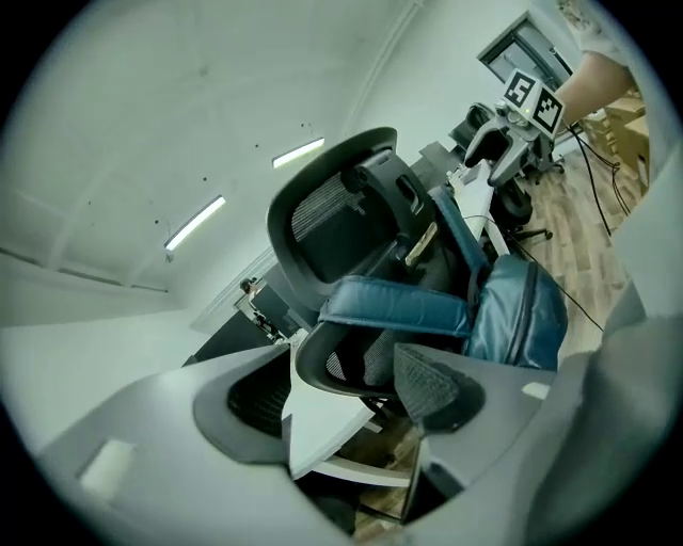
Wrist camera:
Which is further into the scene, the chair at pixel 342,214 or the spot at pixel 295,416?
spot at pixel 295,416
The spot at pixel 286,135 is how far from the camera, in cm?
236.0
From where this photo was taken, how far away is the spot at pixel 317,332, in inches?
7.7
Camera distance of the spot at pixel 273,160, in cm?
215.0
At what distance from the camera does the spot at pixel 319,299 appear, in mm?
230
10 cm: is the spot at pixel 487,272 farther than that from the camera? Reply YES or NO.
YES
